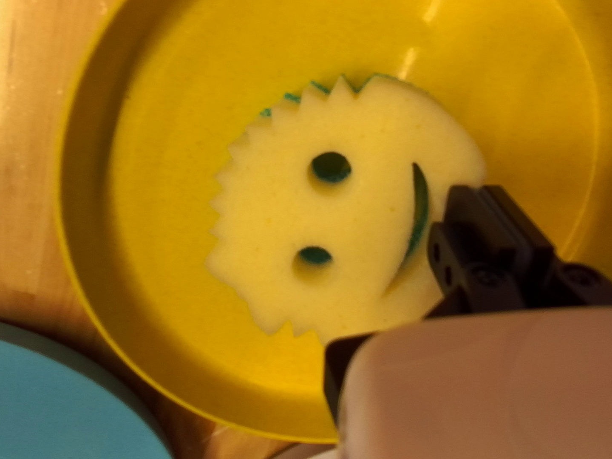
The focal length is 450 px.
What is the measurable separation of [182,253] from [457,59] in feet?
0.475

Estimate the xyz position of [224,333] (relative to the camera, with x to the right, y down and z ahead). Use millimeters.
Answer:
(-41, 53, 227)

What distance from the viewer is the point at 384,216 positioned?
16.1cm

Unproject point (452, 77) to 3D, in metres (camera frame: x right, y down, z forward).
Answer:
(0.061, -0.063, 0.189)

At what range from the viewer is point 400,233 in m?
0.162

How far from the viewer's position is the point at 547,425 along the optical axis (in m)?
0.063

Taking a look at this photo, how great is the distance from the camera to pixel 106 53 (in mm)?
160

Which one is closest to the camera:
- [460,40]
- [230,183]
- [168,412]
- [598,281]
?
[598,281]

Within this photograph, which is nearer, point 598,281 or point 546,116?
point 598,281

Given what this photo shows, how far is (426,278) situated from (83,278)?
0.462ft

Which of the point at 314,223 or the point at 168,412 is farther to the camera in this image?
the point at 168,412

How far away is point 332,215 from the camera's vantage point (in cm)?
16.1

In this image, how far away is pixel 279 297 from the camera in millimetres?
170

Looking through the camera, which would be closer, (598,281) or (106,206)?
(598,281)

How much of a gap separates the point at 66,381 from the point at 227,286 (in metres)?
0.099

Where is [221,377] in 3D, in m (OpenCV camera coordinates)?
(-0.044, 0.077, 0.234)

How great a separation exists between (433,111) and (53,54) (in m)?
0.143

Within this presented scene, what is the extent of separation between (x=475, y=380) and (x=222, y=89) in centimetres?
14.8

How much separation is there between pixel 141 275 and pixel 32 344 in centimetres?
5.6

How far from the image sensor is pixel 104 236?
0.195 m

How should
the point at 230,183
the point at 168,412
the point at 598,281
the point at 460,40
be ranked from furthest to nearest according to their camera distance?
the point at 168,412, the point at 460,40, the point at 230,183, the point at 598,281

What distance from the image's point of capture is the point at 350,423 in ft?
0.229

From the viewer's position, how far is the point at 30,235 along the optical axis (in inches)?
7.79
